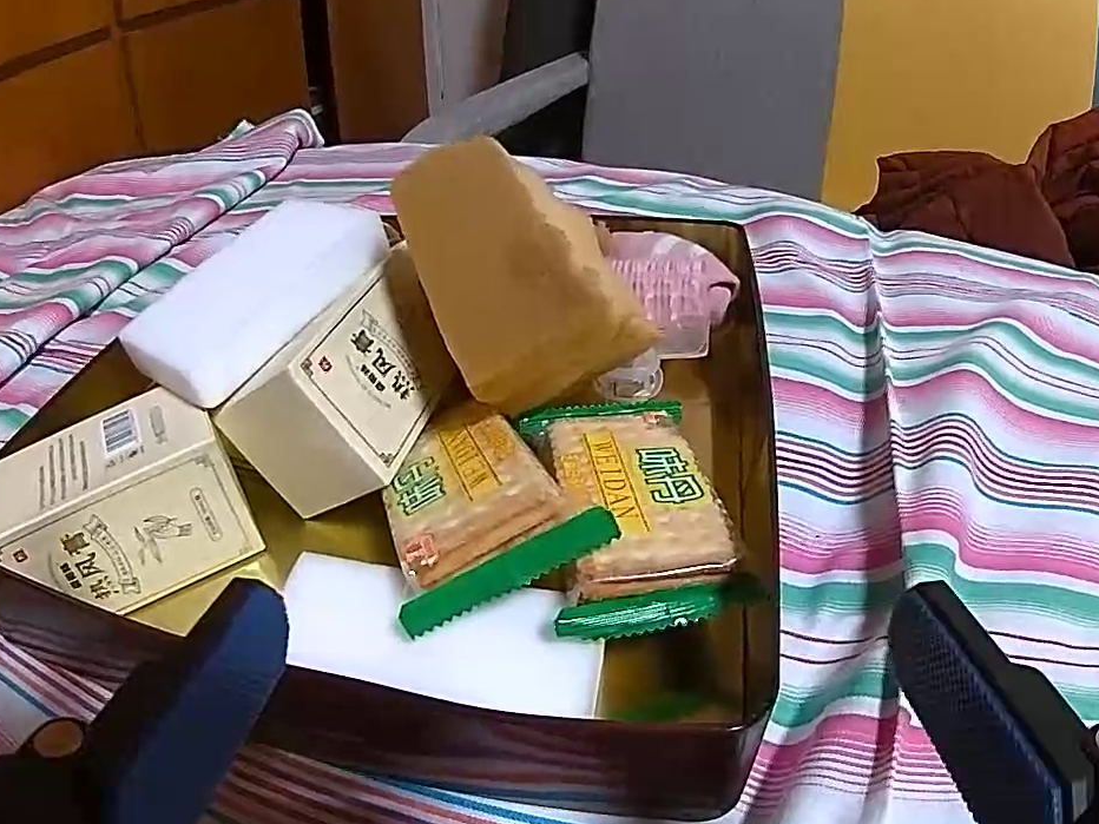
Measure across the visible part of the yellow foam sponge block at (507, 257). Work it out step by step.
Actual span ≈ 9.1 cm
Edge pixels: (448, 147), (576, 385)
Apparent span = √((576 - 448)² + (385 - 147)²) = 270 px
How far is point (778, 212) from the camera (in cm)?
47.4
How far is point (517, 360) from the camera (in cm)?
21.7
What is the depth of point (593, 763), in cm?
14.3
